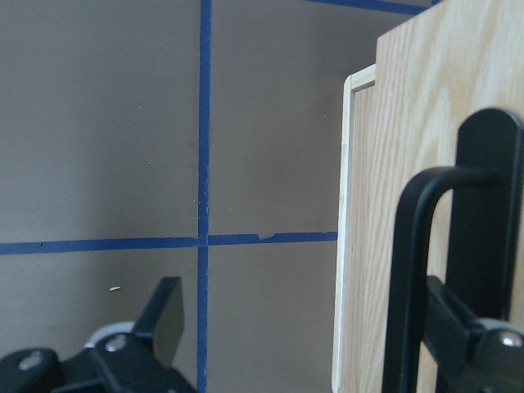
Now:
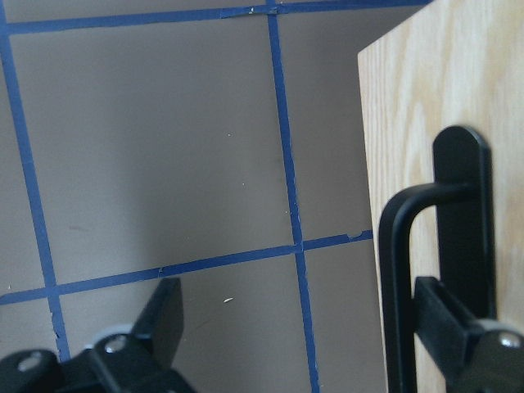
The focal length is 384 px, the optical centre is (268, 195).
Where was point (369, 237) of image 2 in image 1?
[281, 240]
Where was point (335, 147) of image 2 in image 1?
[256, 140]
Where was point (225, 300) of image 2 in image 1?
[111, 289]
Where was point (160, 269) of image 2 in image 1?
[39, 244]
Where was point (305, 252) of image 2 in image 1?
[209, 247]
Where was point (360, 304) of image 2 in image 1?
[262, 310]
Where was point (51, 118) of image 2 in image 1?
out of view
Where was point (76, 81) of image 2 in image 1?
out of view
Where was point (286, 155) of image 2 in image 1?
[202, 140]
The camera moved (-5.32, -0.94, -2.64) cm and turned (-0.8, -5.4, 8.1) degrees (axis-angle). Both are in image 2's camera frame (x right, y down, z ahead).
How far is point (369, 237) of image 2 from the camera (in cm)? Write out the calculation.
Match in image 1: (281, 240)
Lens distortion: small
Corrected for the turn = (281, 240) rotated by (0.8, 5.4, -8.1) degrees = (323, 230)
Parallax in x = 323 - 369 = -46 px
Pixels from centre = 323 - 268 = 55 px
Depth = (focal length * move right - pixels from centre * move ahead) / parallax = (384 * (-5.32) - 55 * (-2.64)) / (-46) = (-2042.88 - (-145.2)) / (-46) = -1897.68 / (-46) = 41.3 cm
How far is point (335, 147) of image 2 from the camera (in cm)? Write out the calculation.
Match in image 1: (256, 140)
Lens distortion: small
Corrected for the turn = (256, 140) rotated by (0.8, 5.4, -8.1) degrees = (284, 134)
Parallax in x = 284 - 335 = -51 px
Pixels from centre = 284 - 268 = 16 px
Depth = (focal length * move right - pixels from centre * move ahead) / parallax = (384 * (-5.32) - 16 * (-2.64)) / (-51) = (-2042.88 - (-42.24)) / (-51) = -2000.64 / (-51) = 39.2 cm
